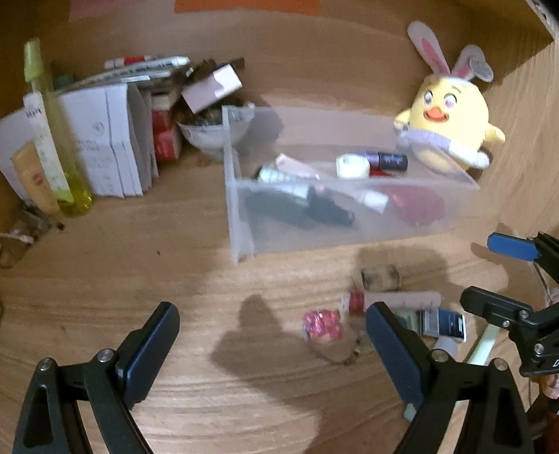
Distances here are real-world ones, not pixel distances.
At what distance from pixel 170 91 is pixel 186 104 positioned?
4.4cm

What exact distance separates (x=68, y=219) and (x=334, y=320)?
31.0 centimetres

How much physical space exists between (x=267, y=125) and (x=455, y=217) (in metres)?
0.249

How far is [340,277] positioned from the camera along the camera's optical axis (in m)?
0.196

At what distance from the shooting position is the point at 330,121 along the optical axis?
0.945 feet

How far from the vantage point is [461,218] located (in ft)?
0.911

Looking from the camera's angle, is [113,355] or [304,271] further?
[304,271]

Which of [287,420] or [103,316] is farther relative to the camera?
[103,316]

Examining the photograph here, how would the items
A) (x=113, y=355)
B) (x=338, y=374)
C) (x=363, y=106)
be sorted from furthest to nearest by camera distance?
(x=363, y=106)
(x=338, y=374)
(x=113, y=355)

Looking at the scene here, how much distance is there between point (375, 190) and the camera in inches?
6.84

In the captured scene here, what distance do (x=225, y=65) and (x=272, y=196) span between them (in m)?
0.221

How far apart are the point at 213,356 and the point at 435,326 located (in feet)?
0.555

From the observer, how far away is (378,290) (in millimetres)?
177

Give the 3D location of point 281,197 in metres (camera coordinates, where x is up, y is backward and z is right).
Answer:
(0.019, -0.160, 0.001)

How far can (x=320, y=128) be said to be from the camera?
29.3 cm

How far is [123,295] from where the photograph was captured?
0.533 feet

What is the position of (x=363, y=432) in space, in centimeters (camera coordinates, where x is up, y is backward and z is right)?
(-12.8, -10.6, 5.5)

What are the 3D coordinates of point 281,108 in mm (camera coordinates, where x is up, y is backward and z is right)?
(140, -265, 3)

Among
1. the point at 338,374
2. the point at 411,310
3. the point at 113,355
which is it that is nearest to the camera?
the point at 113,355

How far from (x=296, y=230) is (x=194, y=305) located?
9.6cm

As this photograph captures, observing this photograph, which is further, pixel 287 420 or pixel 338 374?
pixel 338 374

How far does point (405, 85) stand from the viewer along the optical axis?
36.5cm

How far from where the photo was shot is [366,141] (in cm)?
31.9
